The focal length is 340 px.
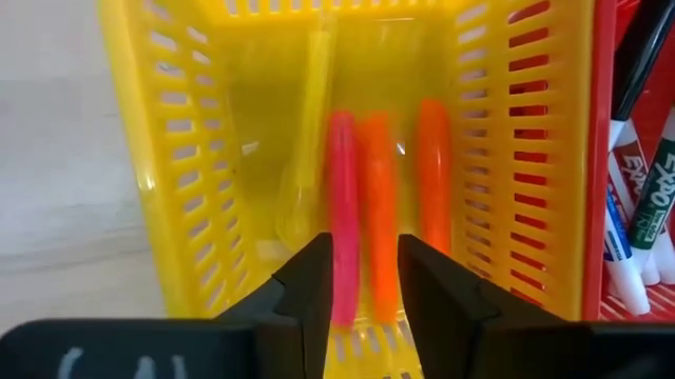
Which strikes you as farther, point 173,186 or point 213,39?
point 213,39

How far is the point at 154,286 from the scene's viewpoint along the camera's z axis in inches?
5.34

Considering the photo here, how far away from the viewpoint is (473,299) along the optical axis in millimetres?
66

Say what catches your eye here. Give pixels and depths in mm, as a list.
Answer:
- pink marker (340, 211): 127 mm
- yellow basket (158, 180): 76 mm

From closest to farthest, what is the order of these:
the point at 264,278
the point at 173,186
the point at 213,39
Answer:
the point at 173,186 → the point at 213,39 → the point at 264,278

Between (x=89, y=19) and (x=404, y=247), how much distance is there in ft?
0.421

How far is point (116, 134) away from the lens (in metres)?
0.122

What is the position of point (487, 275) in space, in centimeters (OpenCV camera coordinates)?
(5.7, 3.2, 13.1)

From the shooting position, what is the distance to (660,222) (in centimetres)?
13.7

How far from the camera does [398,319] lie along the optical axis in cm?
14.7

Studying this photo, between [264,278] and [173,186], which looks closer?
[173,186]

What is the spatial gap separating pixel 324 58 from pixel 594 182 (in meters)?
0.091

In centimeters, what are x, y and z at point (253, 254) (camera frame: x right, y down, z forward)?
(-3.3, 2.4, 13.1)

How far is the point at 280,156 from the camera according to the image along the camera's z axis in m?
0.128

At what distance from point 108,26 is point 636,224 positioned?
0.189 m

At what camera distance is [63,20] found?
0.371ft

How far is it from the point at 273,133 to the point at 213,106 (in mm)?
24

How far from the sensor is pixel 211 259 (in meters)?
0.098
